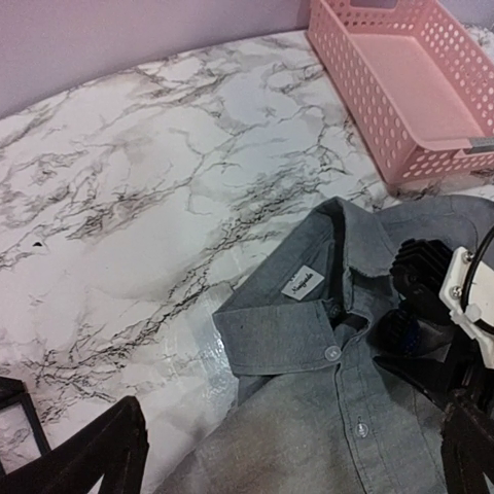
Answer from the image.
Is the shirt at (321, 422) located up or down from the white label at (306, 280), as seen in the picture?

Down.

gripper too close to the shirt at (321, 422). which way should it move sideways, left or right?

Left.

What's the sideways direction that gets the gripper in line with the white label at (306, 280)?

Right.

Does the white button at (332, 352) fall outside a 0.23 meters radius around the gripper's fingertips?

No.

